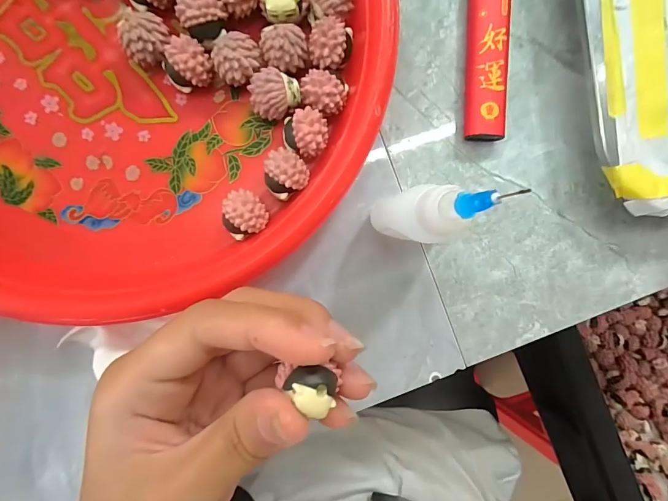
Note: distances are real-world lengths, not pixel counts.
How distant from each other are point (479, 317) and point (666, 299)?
401 millimetres

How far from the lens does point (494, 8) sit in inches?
6.30

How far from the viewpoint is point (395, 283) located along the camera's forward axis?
0.565 feet

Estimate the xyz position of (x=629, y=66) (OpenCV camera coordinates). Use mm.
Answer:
(143, -89, 173)

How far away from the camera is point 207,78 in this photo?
155 millimetres

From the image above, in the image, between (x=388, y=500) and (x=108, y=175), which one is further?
(x=388, y=500)

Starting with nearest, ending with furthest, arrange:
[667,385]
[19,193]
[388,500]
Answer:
1. [19,193]
2. [388,500]
3. [667,385]

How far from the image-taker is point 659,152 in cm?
17.3

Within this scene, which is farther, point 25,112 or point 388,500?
point 388,500

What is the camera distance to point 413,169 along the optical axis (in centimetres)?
17.1

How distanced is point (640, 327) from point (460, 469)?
0.995ft

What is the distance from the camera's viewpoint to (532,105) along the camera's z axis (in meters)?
0.17

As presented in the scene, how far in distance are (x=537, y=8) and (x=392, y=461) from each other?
0.31m

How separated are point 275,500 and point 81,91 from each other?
29.6 centimetres

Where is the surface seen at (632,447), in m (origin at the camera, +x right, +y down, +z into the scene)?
(0.354, 0.235, 0.427)

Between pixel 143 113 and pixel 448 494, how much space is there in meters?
0.33

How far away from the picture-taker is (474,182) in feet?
0.56

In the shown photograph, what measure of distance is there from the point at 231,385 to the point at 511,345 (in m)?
0.13

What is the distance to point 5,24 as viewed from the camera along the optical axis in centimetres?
16.1

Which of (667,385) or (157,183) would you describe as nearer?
(157,183)

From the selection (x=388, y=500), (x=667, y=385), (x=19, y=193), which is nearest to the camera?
(x=19, y=193)

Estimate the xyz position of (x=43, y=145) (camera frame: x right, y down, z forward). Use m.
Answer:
(-0.130, -0.047, 0.161)

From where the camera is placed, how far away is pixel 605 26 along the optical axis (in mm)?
153
